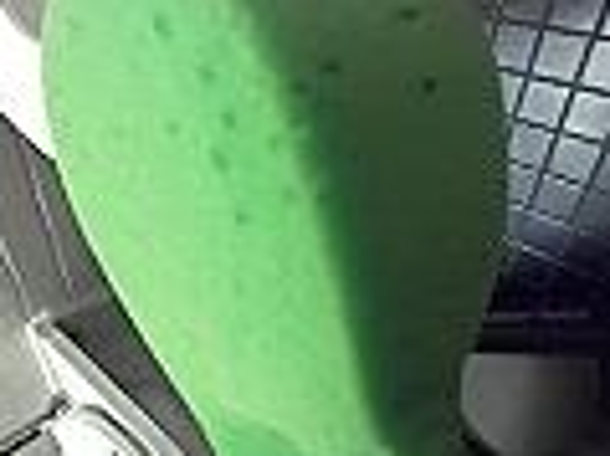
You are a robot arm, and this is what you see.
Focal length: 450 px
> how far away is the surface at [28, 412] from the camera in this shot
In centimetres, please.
~93.5 centimetres
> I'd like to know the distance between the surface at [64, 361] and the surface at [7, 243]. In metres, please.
~0.229 metres
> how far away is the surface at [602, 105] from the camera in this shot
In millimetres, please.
~436 millimetres
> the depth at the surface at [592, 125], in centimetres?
~45.0 centimetres
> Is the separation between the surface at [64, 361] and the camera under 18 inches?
no
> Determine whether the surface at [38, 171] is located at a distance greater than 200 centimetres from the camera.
no
